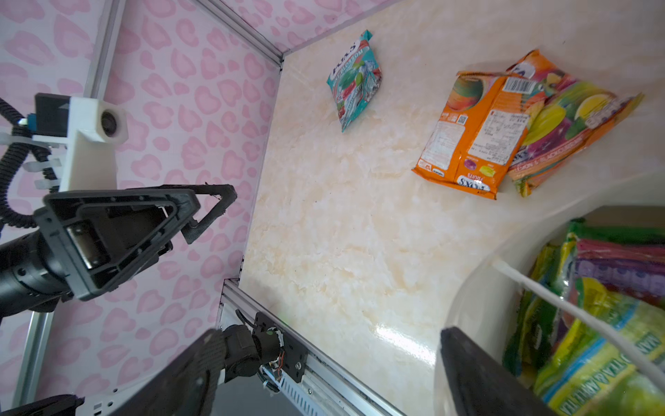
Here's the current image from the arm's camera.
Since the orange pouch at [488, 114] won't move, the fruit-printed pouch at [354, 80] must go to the right in the image to meet it.
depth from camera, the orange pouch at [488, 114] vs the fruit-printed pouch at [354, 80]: closer
